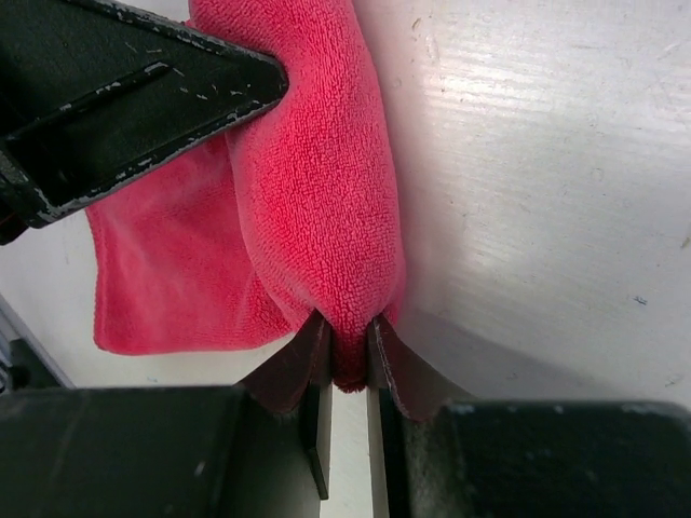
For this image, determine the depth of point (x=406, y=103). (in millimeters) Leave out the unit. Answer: 144
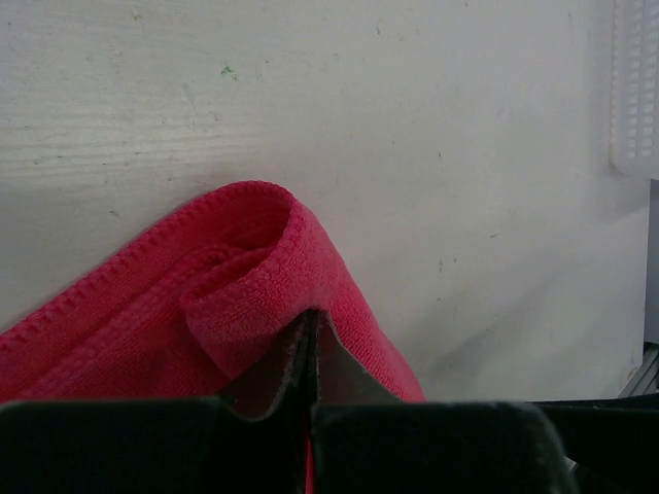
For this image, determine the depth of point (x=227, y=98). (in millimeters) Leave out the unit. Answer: 149
